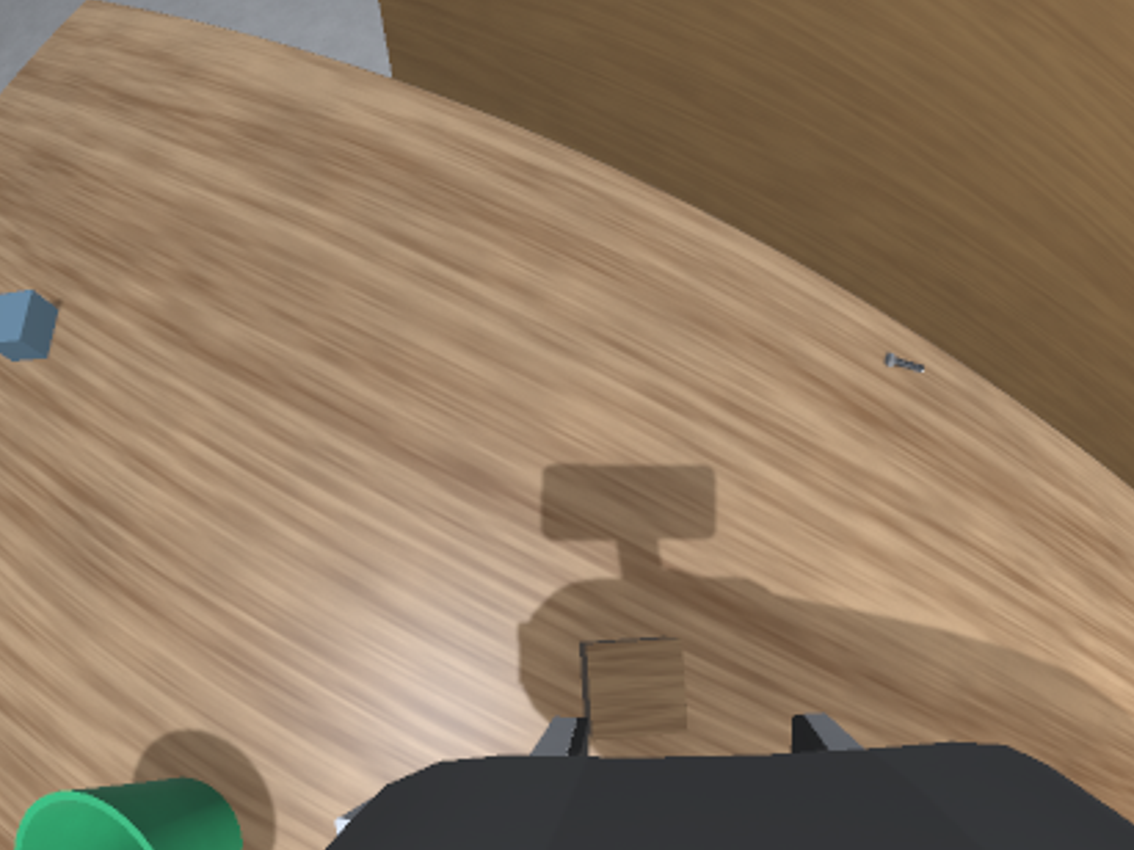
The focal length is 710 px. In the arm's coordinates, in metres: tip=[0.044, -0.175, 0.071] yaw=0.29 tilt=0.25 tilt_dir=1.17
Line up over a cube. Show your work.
Cube: at (633, 688)
Where the gripper would land: (625, 702)
Offset right in the image: about 0.002 m
Offset up in the image: about 0.005 m
Image right, in the arm's axes = (cos(yaw), sin(yaw)) = (cos(0.29), sin(0.29)) = (0.958, 0.286)
Image up, in the arm's axes = (-sin(yaw), cos(yaw)) = (-0.286, 0.958)
Move = offset right * image right + offset up * image up = 0.002 * (0.958, 0.286) + 0.005 * (-0.286, 0.958) = (0.000, 0.005) m
Goal = tip + move = (0.044, -0.175) + (0.000, 0.005) = (0.044, -0.170) m
Distance to move = sqrt(0.000^2 + 0.005^2) = 0.005 m
Lined up to begin with (within 0.02 m)? 0.005 < 0.02, so yes
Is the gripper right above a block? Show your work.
Block: at (20, 327)
Where the gripper would land: (625, 702)
Offset right in the image: about -0.278 m
Offset up in the image: about 0.149 m
Image right, in the arm's axes = (cos(yaw), sin(yaw)) = (cos(0.29), sin(0.29)) = (0.958, 0.286)
Image up, in the arm's axes = (-sin(yaw), cos(yaw)) = (-0.286, 0.958)
Move = offset right * image right + offset up * image up = -0.278 * (0.958, 0.286) + 0.149 * (-0.286, 0.958) = (-0.309, 0.063) m
Goal = tip + move = (0.044, -0.175) + (-0.309, 0.063) = (-0.265, -0.112) m
Distance to move = sqrt((-0.309)^2 + 0.063^2) = 0.315 m
Lined up (within 0.02 m)? 0.315 >= 0.02, so no
